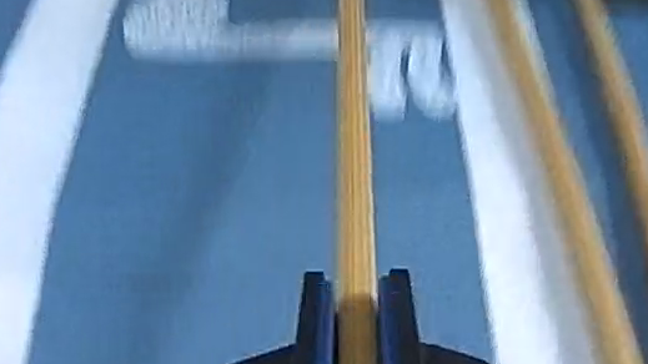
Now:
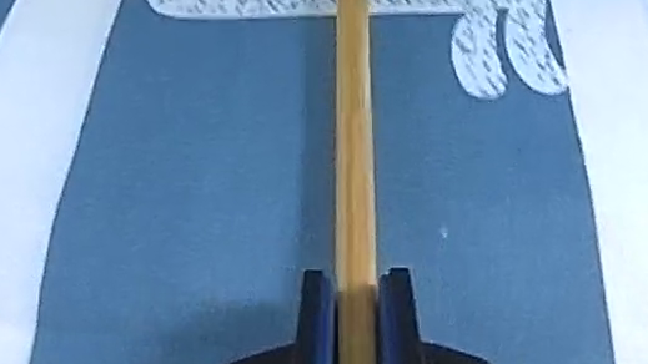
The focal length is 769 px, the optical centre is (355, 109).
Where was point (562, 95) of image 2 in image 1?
[451, 117]
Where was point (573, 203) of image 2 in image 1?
[457, 190]
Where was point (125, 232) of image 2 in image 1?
[108, 212]
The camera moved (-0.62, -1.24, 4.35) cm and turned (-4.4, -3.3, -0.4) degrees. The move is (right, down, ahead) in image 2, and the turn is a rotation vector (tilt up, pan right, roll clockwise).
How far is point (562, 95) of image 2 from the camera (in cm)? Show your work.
Match in image 1: (451, 117)
Lens distortion: small
With the camera's turn undone = (451, 117) rotated by (4.4, 3.3, 0.4) degrees = (497, 58)
Disparity in x = 497 - 562 = -65 px
Pixels from centre = 497 - 355 = 142 px
Depth = (focal length · move right - pixels from centre · move ahead) / disparity = (769 · (-0.62) - 142 · 4.35) / (-65) = (-476.78 - 617.7) / (-65) = -1094.48 / (-65) = 16.8 cm
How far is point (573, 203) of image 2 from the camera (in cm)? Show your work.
Match in image 1: (457, 190)
Lens distortion: too large to triangulate
Estimated depth ≈ 14.3 cm
